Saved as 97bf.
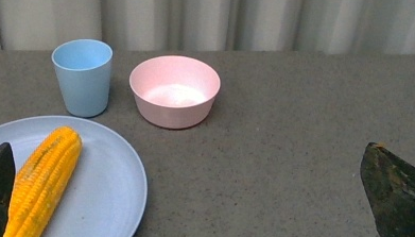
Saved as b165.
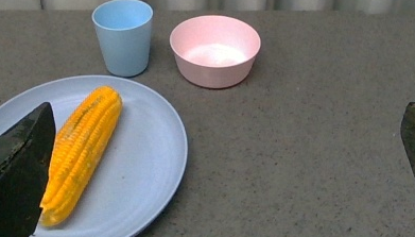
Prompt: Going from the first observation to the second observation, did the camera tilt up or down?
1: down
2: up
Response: 1

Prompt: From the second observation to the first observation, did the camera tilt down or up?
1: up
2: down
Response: 1

